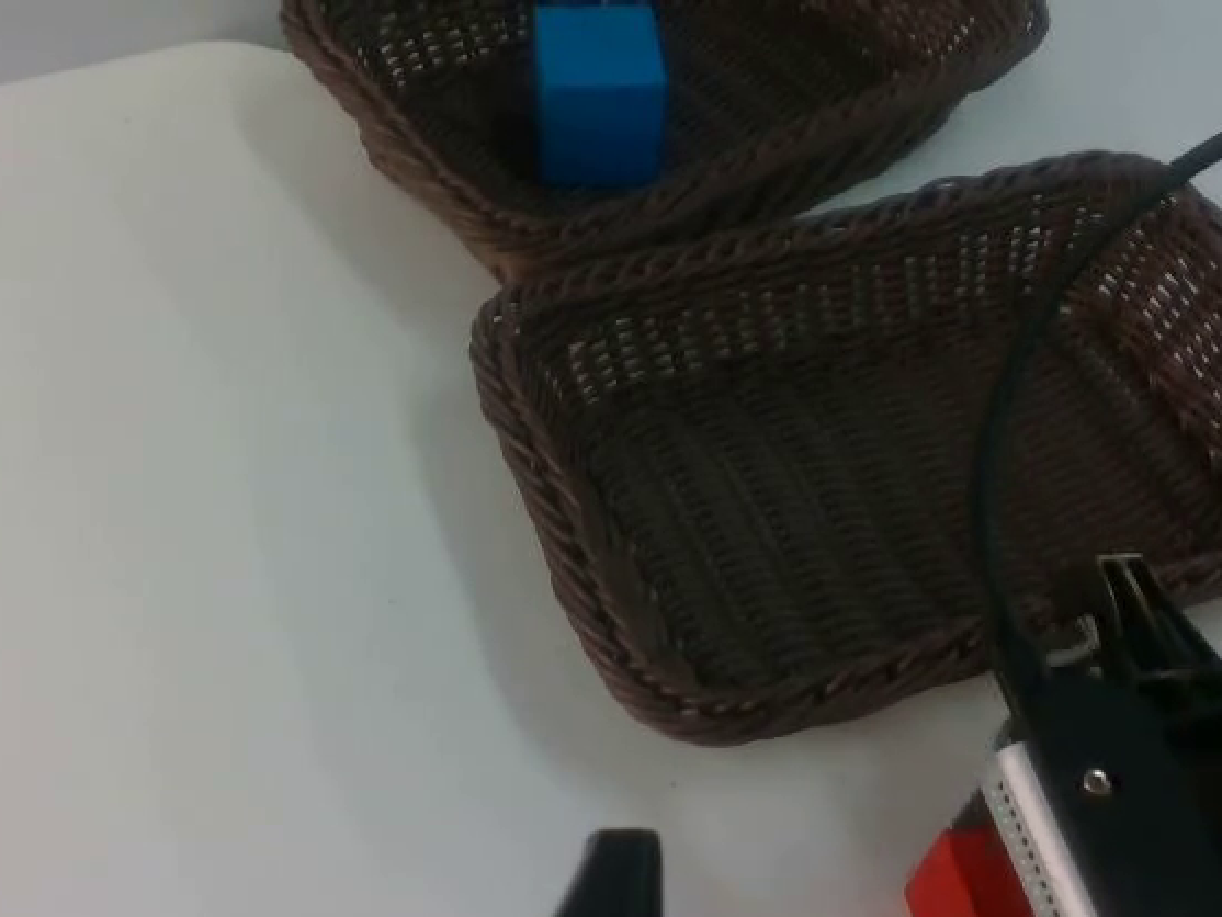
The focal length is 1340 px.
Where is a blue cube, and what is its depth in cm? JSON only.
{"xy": [602, 82], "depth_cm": 53.3}
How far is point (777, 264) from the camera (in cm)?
50.1
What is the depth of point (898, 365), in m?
0.536
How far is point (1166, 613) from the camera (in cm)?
34.3
